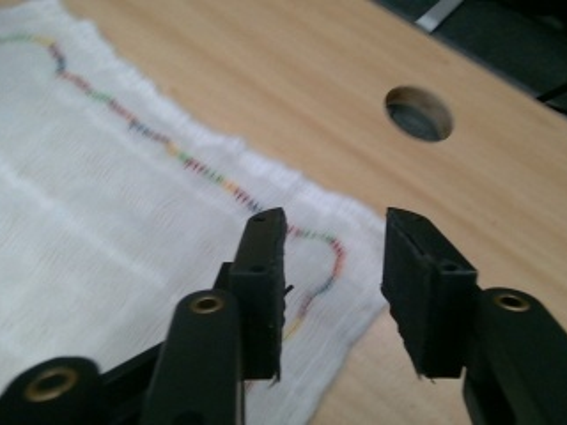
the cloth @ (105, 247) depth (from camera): 0.173 m
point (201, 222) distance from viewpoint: 0.187 m
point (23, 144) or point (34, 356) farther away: point (23, 144)
